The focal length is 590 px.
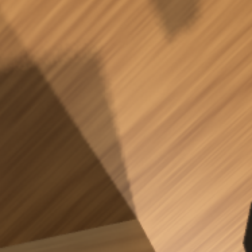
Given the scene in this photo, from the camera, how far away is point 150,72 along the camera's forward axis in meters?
0.115

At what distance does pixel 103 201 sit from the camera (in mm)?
127

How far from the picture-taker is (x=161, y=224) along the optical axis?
13.5 cm

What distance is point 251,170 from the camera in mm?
136

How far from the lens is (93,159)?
0.120 metres

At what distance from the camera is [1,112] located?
0.108 metres

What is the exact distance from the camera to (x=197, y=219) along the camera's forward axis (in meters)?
0.138

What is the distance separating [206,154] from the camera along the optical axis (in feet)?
0.424

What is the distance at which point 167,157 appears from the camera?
12.6 centimetres
